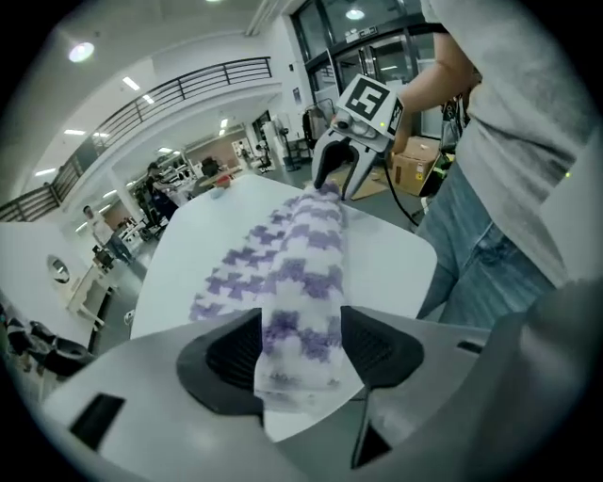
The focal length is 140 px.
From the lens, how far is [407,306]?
0.459ft

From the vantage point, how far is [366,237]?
23.9 cm

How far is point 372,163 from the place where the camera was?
0.198m

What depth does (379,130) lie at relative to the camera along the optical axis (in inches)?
6.14

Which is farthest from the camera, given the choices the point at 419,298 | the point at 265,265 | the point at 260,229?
the point at 260,229

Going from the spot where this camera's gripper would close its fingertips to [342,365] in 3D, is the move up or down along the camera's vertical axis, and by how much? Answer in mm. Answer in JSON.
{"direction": "down", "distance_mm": 70}

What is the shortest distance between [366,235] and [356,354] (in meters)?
0.205

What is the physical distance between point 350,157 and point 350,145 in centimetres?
4.1

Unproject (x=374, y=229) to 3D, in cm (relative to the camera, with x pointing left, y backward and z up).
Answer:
(-13.5, -25.2, 2.2)

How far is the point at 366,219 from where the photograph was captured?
276 mm

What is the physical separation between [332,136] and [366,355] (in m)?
0.292

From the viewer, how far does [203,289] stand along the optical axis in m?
0.212

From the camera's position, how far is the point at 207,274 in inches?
9.23

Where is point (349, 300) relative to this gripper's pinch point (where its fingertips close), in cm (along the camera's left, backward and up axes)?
(-4.9, -5.3, -2.1)

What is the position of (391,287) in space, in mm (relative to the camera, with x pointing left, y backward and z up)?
(-115, -163, -61)

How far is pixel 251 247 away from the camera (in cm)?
26.8

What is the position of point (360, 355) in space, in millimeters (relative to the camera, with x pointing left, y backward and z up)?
(-34, -67, -68)

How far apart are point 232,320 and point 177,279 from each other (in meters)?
0.297

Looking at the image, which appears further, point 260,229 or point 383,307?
point 260,229

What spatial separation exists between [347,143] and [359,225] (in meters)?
0.153

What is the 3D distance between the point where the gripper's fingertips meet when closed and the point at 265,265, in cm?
14.3

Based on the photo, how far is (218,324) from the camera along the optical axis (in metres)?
0.055

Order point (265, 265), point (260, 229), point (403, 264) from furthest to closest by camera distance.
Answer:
1. point (260, 229)
2. point (265, 265)
3. point (403, 264)

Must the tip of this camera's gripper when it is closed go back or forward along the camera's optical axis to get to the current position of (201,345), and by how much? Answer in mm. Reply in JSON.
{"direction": "back", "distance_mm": 72}
